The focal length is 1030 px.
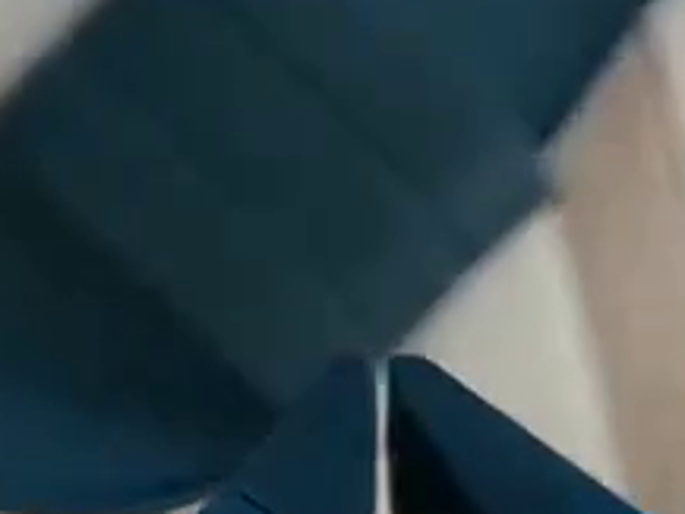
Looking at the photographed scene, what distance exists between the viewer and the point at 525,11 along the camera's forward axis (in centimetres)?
24.0

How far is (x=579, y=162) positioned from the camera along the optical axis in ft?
0.896

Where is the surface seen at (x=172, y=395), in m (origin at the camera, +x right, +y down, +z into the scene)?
(-0.036, 0.029, 0.218)

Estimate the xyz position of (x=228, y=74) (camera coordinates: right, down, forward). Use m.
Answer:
(-0.023, -0.037, 0.204)

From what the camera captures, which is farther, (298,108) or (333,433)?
(298,108)

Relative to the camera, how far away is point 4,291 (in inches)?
8.68

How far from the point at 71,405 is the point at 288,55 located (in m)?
0.090

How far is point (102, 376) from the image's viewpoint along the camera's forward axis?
221 millimetres

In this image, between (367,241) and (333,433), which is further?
(367,241)

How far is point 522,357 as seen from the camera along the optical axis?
0.266 m

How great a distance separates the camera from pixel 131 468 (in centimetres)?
22.4

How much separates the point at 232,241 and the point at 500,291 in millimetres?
89

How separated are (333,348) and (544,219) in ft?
0.295

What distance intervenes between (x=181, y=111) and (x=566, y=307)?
11.9 cm

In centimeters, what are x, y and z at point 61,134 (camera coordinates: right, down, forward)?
(-5.8, -2.6, 20.9)

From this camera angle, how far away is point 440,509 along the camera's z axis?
0.082 metres

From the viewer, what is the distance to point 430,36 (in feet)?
0.663

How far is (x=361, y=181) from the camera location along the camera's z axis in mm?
199

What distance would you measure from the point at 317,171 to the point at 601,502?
0.133 meters
